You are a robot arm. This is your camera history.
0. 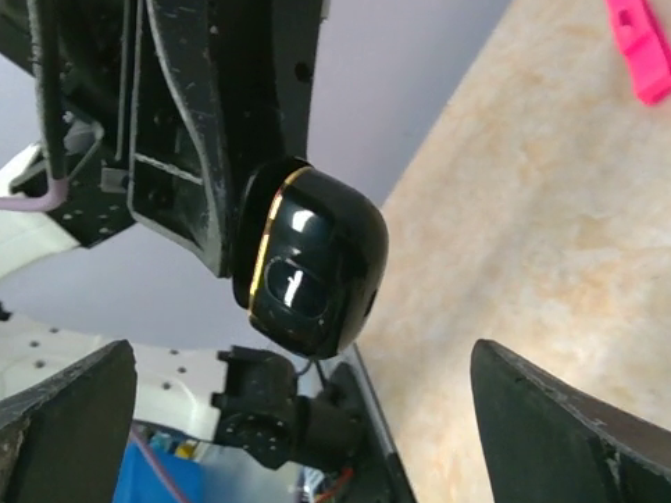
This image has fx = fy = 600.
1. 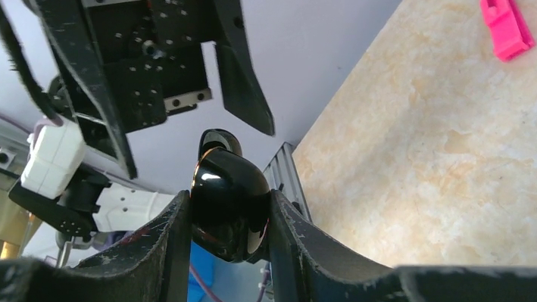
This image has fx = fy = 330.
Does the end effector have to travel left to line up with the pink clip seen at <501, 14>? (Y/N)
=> N.
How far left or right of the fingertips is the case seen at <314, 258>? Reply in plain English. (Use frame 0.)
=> Lining my fingers up with the case seen at <314, 258> takes a sideways move of 0.003 meters right.
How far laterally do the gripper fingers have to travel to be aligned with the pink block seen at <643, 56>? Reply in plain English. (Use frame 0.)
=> The lateral offset of the pink block seen at <643, 56> from the gripper fingertips is 0.238 meters right.
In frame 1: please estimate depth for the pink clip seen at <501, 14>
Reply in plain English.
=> By my estimate, the pink clip seen at <501, 14> is 0.360 meters from the camera.
